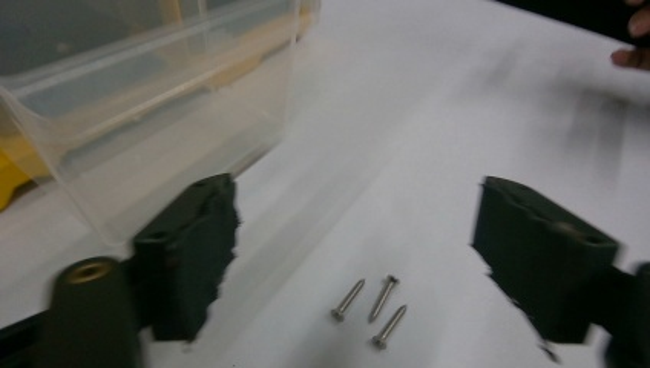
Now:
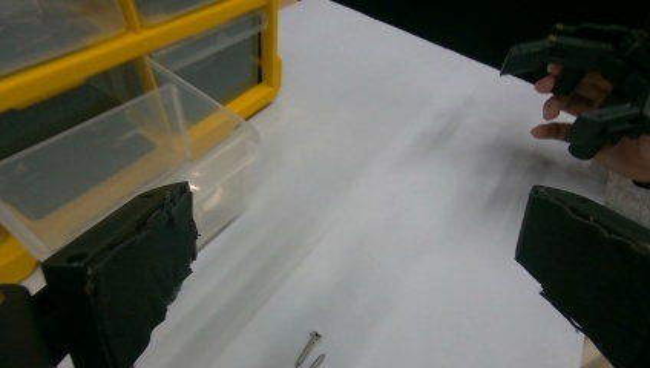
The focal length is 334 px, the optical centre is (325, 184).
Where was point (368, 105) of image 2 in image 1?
[409, 44]
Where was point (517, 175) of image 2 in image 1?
[592, 113]
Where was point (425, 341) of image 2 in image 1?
hidden
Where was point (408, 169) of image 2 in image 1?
[466, 105]
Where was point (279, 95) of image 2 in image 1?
[309, 32]
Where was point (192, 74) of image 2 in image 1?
out of view
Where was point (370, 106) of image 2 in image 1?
[411, 45]
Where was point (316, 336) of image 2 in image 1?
[392, 282]
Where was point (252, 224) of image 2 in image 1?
[291, 157]
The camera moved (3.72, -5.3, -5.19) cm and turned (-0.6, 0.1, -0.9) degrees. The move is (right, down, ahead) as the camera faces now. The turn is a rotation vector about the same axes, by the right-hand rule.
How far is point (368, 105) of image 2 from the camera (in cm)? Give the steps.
In image 1: (409, 44)
Lens distortion: small
With the camera's turn undone = (409, 44) rotated by (0.6, -0.1, 0.9) degrees = (411, 41)
Disparity in y = 41 - 105 = -64 px
Pixels from centre = 41 - 184 = -143 px
Depth = (focal length * move down - pixels from centre * move ahead) / disparity = (334 * (-5.3) - (-143) * (-5.19)) / (-64) = (-1770.2 - 742.17) / (-64) = -2512.37 / (-64) = 39.3 cm
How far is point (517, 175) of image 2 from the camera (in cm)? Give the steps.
In image 1: (592, 113)
Lens distortion: small
With the camera's turn undone = (592, 113) rotated by (0.6, -0.1, 0.9) degrees = (593, 114)
Disparity in x = 593 - 517 = 76 px
Pixels from centre = 593 - 325 = 268 px
Depth = (focal length * move right - pixels from centre * move ahead) / disparity = (334 * 3.72 - 268 * (-5.19)) / 76 = (1242.48 - (-1390.92)) / 76 = 2633.4 / 76 = 34.6 cm
